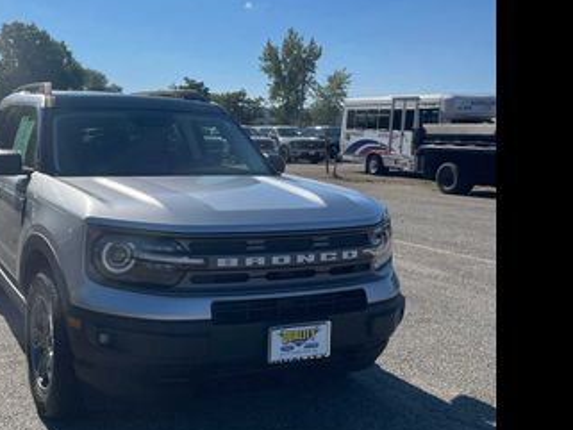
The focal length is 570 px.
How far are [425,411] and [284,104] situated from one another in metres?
49.2

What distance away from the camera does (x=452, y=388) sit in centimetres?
407

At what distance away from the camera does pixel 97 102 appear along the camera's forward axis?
3992 millimetres

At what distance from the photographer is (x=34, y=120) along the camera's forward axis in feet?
12.8

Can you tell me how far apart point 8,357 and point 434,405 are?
285 cm

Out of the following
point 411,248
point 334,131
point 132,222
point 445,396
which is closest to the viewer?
point 132,222

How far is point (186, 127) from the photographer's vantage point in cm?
425

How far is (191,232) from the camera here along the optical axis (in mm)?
2684

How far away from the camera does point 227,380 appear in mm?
2741

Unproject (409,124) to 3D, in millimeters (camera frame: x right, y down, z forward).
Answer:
(4193, -3195, 20995)

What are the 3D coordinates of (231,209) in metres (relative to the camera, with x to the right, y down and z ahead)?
(-0.28, -0.03, 2.91)

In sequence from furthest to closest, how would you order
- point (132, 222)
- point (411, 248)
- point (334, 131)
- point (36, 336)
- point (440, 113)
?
point (334, 131)
point (440, 113)
point (411, 248)
point (36, 336)
point (132, 222)

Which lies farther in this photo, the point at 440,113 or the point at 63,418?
the point at 440,113

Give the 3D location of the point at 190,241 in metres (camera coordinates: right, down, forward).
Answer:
(-0.45, 0.13, 2.70)

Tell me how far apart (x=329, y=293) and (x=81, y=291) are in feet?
4.06

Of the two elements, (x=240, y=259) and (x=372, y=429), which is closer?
(x=240, y=259)

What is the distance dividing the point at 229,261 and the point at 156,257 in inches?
13.9

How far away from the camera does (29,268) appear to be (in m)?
3.24

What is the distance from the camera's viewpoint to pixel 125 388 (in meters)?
2.63

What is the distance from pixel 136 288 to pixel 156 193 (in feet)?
1.93

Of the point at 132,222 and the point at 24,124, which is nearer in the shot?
the point at 132,222

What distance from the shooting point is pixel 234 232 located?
9.07ft

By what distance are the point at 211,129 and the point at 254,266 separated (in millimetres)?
1860
